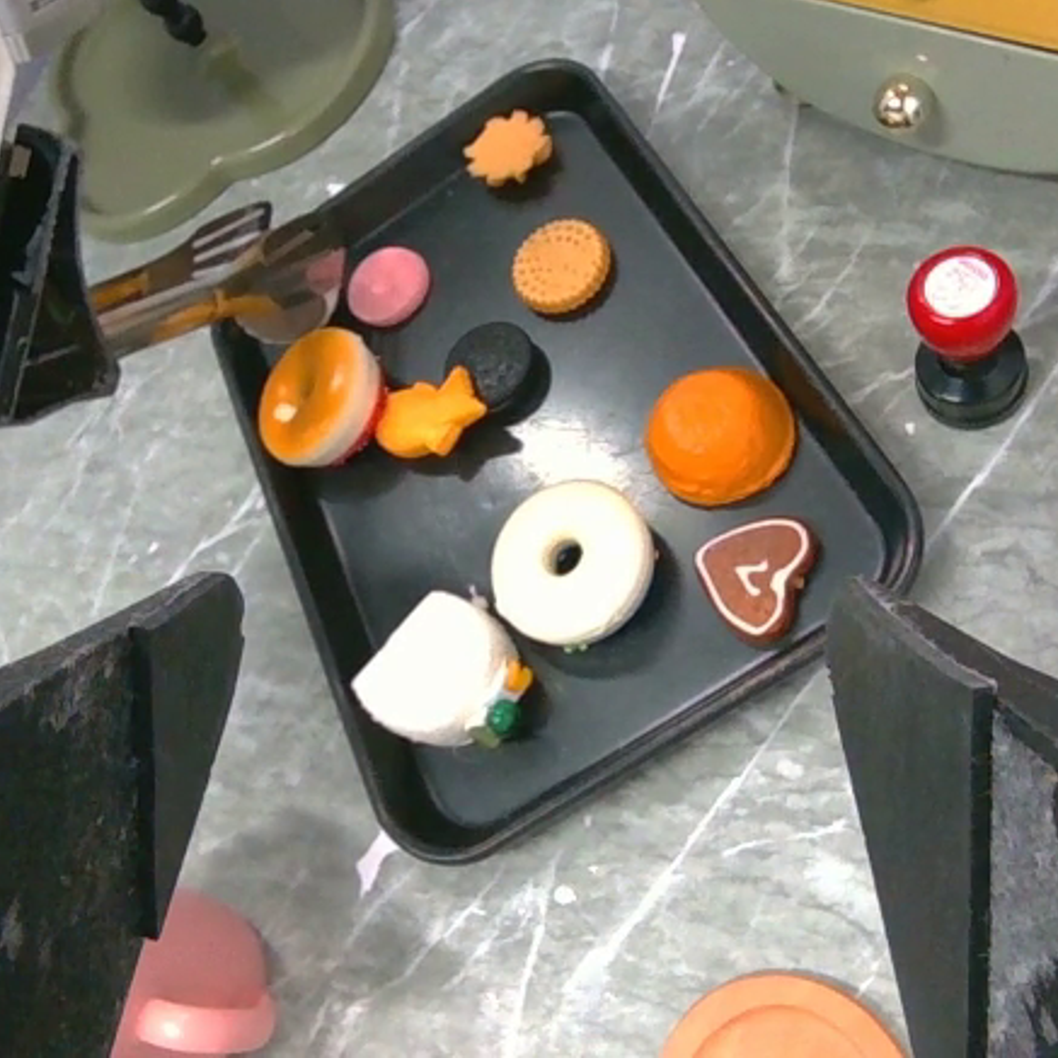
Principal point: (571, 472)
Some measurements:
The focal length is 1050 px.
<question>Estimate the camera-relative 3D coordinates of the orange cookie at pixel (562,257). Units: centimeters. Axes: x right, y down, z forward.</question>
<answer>(-0.4, -10.2, 50.0)</answer>
